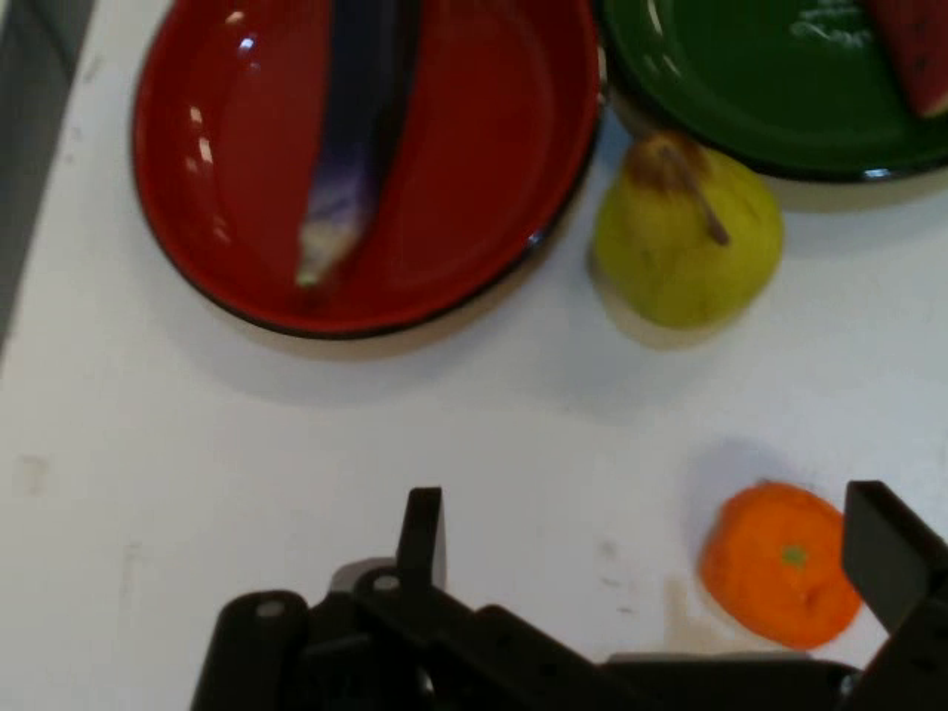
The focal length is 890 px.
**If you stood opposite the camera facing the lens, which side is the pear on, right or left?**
left

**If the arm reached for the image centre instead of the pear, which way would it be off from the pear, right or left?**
left

